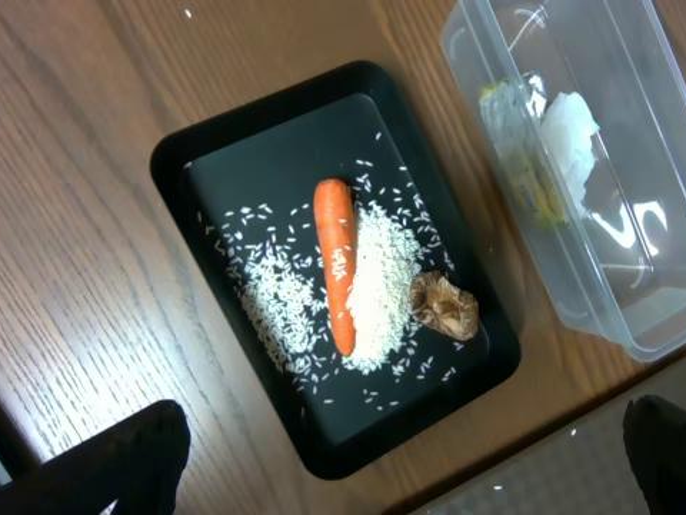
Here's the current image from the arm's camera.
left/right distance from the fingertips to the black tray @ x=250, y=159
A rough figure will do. Left 123 mm.
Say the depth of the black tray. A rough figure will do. ~363 mm.
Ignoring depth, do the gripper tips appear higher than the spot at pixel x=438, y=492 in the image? Yes.
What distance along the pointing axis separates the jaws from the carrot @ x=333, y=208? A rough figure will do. ~263 mm.
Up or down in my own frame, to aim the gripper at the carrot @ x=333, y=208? Down.
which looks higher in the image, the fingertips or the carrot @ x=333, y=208 The carrot @ x=333, y=208.
